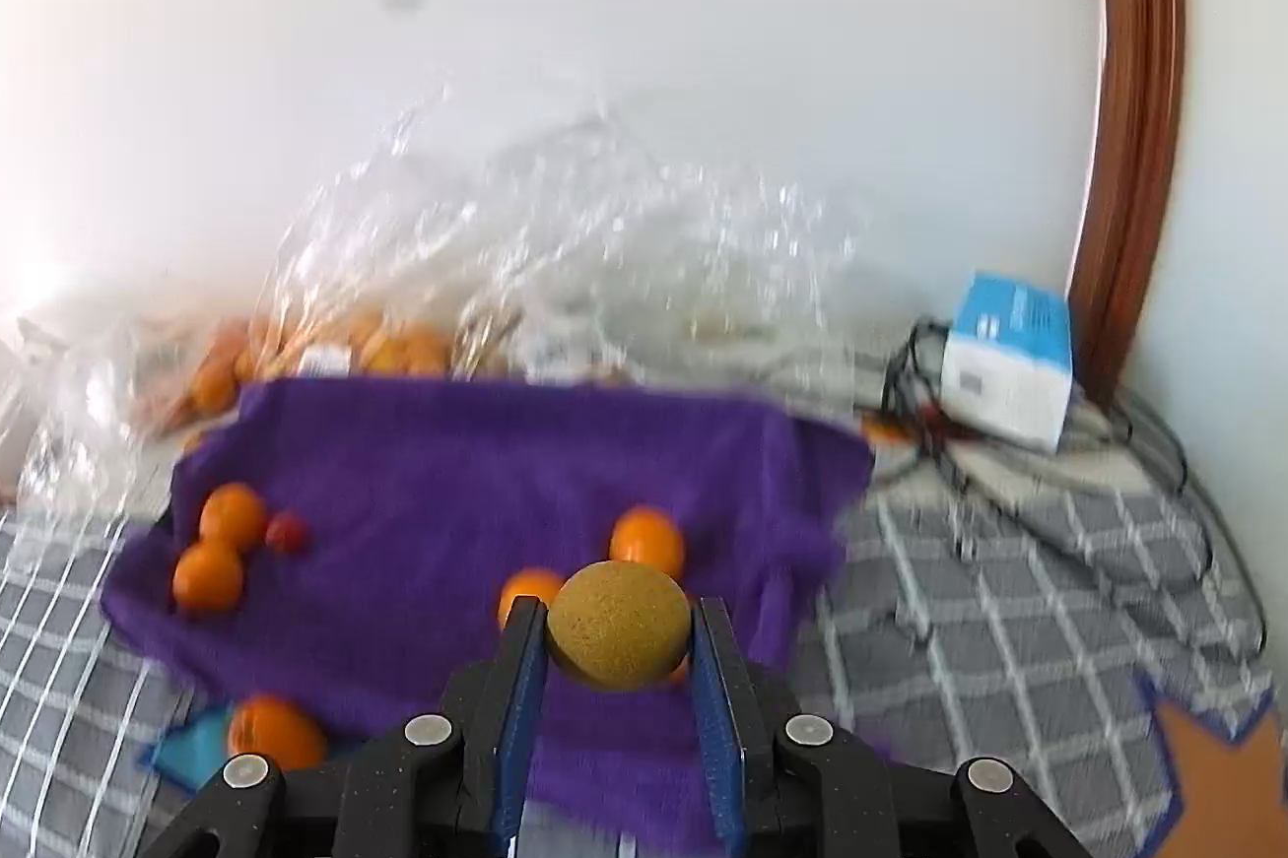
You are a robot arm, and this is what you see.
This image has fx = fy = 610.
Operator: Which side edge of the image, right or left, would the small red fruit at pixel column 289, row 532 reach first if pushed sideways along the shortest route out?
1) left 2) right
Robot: 1
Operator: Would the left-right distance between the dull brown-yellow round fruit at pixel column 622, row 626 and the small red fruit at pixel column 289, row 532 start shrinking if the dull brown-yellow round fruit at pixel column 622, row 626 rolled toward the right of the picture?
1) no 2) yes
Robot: 1
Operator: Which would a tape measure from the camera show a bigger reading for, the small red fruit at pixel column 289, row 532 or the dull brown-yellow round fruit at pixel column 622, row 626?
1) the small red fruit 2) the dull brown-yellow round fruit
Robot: 1
